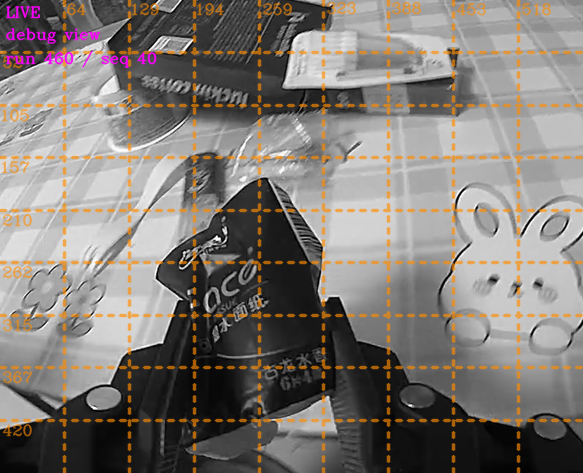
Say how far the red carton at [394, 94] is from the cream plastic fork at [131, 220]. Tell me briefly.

My estimate is 19.4 cm.

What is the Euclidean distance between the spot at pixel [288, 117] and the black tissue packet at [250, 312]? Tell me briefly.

roughly 18.2 cm

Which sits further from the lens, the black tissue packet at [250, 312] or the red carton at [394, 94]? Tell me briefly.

The more distant is the red carton.

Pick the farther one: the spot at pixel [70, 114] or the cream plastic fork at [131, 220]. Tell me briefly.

The spot at pixel [70, 114] lies farther out.

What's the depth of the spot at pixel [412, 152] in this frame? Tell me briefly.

26.4 cm or so.

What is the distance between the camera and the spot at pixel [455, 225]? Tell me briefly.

Roughly 21.9 cm from the viewpoint.

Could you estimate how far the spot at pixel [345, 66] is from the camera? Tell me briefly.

Roughly 27.1 cm from the viewpoint.

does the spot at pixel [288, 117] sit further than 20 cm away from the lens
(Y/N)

Y

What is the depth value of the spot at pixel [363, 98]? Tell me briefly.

Looks like 29.0 cm.

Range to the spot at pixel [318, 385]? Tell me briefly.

Depth: 9.9 cm.

